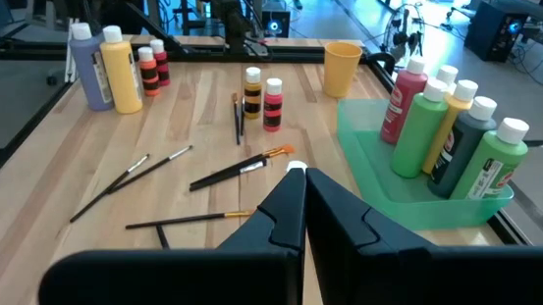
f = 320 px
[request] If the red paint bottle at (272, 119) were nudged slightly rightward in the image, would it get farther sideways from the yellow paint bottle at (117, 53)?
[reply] yes
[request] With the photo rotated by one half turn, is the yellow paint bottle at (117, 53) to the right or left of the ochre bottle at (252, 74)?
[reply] right
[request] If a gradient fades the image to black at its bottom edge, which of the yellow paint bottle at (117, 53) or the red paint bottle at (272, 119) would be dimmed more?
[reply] the red paint bottle
